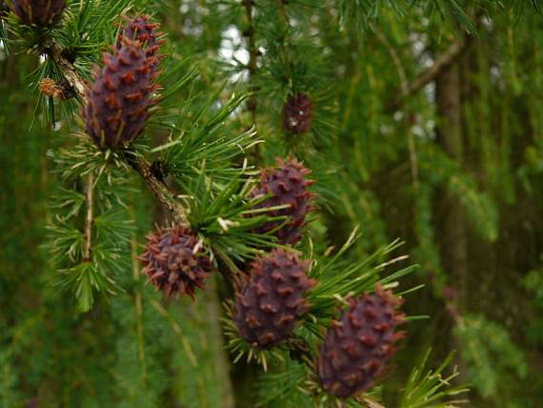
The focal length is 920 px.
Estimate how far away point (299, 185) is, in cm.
23.9
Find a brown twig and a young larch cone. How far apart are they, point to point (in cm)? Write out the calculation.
Brown twig: at (130, 160), depth ≈ 24.5 cm
Young larch cone: at (360, 344), depth ≈ 21.1 cm
Gap across the image ≈ 7.3 cm
Depth gap = 24.5 - 21.1 = 3.4 cm
Straight-line distance = √(gap across the image² + depth gap²) = √(7.3² + 3.4²) = 8.1 cm
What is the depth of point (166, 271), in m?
0.229
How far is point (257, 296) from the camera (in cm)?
21.7
